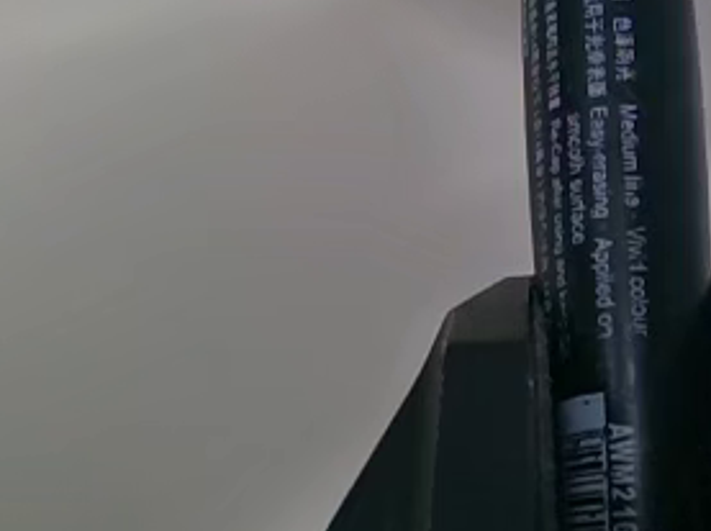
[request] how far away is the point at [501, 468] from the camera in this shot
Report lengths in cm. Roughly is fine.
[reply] ~6 centimetres
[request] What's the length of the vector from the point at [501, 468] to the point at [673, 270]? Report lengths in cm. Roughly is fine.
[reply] ~3 centimetres
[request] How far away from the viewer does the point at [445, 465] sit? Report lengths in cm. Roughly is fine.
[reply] ~6 centimetres
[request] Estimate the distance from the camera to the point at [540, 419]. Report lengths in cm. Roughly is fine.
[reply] ~7 centimetres
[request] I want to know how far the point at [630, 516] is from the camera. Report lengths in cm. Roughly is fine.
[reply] ~8 centimetres
